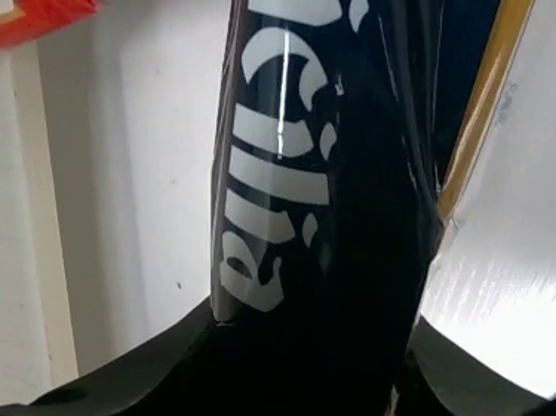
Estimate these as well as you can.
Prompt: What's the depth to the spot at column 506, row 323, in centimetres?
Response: Roughly 23.1 centimetres from the viewpoint.

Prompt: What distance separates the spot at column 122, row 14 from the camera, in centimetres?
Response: Depth: 35.9 centimetres.

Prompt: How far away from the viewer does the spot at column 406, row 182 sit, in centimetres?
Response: The depth is 7.5 centimetres.

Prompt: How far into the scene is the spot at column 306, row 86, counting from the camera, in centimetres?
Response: Around 7.1 centimetres.

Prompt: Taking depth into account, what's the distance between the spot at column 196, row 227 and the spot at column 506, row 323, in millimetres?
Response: Just about 182 millimetres.

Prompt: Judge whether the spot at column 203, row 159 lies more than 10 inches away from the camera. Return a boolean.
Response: true

